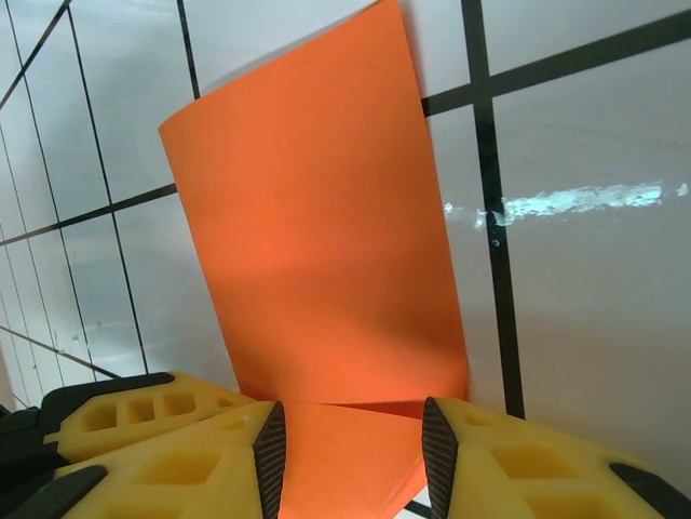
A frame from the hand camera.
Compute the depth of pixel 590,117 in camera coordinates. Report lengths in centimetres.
About 7.1cm
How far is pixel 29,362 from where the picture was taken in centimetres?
About 45.6cm
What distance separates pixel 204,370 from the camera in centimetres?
About 18.3cm
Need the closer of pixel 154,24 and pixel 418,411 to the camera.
Pixel 418,411
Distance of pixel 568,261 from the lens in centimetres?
About 7.7cm
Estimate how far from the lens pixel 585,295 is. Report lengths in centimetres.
About 7.6cm
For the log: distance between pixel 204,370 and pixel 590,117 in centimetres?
About 16.7cm
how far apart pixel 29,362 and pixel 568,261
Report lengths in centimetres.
About 54.9cm
